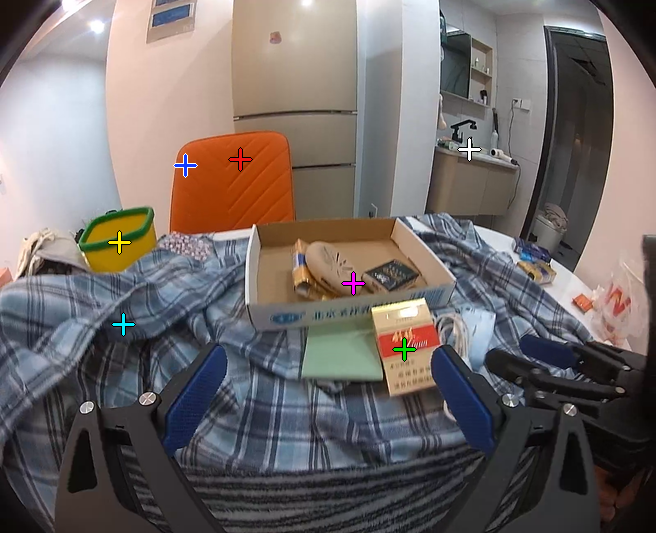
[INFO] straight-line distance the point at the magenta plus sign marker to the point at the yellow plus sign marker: 33.6 cm
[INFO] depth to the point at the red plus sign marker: 58.1 cm
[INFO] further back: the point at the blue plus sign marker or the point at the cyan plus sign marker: the point at the blue plus sign marker
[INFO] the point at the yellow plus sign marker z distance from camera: 27.1 cm
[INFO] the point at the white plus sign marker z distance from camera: 141.8 cm
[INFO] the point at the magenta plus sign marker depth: 29.1 cm
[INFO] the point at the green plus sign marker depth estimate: 20.5 cm
